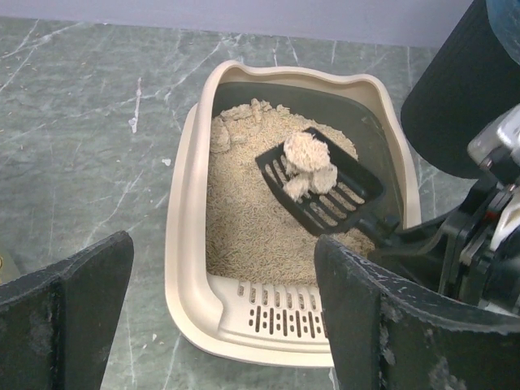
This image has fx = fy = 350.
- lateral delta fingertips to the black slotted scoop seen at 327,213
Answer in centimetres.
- 9.8 cm to the right
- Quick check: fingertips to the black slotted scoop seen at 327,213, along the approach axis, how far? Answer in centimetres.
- roughly 13.5 cm
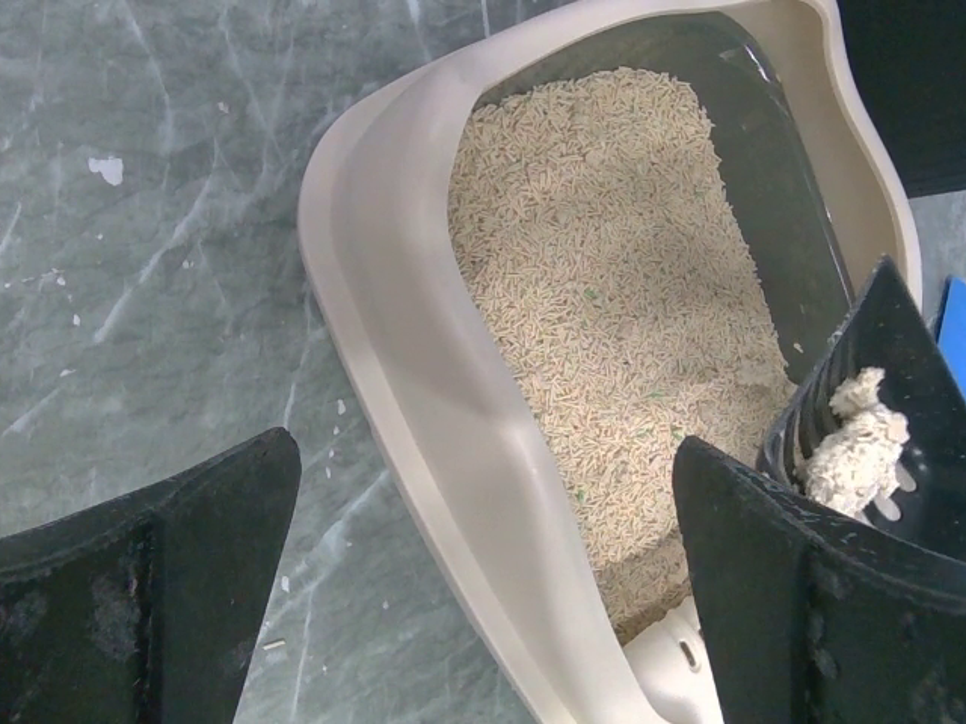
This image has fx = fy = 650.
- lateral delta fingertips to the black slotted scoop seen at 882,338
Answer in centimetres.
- 13.9 cm to the right
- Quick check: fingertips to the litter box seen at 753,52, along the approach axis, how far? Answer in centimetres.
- roughly 26.0 cm
